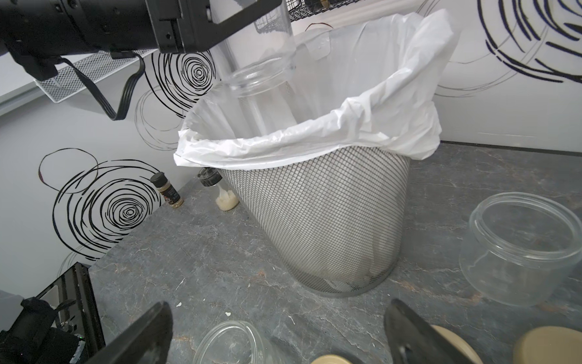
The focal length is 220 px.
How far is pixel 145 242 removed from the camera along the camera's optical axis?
58.6cm

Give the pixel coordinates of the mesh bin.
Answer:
(328,228)

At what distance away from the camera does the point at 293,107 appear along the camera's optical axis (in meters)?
0.356

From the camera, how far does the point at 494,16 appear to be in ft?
1.235

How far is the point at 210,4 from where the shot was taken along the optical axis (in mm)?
156

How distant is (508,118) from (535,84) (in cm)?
6.2

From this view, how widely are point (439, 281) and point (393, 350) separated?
285 millimetres

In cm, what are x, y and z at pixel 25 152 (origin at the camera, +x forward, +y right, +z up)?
(50.2, -65.1, 6.7)

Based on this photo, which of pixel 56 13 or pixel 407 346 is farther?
pixel 56 13

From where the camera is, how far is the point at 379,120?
0.499ft

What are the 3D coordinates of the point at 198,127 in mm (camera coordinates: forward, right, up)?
(245, -105, 58)

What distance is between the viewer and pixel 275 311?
35.2cm

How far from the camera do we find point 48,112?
0.519m

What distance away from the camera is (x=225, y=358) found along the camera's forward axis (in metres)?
0.325

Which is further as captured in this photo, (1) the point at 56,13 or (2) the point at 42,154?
(2) the point at 42,154

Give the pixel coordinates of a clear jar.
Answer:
(260, 51)

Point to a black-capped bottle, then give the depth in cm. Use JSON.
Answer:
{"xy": [225, 197], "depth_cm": 55.5}

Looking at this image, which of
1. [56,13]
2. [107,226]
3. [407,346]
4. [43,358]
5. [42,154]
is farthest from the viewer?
[107,226]

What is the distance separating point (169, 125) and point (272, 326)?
681 mm

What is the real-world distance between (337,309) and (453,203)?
0.857ft
